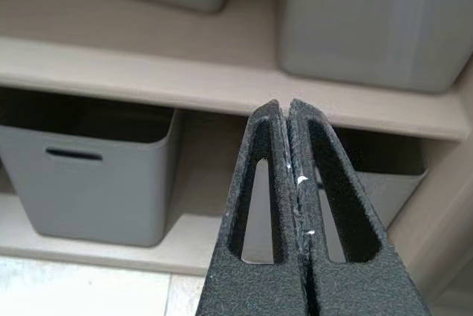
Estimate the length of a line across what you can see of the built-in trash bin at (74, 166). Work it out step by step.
Actual size ≈ 24.5 cm
Endpoints: (1, 158), (172, 178)
Size in pixels = √((172 - 1)² + (178 - 158)²) = 172 px
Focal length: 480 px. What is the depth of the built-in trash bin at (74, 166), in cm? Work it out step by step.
Depth = focal length × actual size / size in pixels = 480 × 24.5 / 172 = 68.4 cm
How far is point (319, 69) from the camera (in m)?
0.59
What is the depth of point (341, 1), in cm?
52.0
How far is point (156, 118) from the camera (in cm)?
96.0
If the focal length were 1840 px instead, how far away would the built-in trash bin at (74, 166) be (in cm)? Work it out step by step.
Depth = focal length × actual size / size in pixels = 1840 × 24.5 / 172 = 262.1 cm
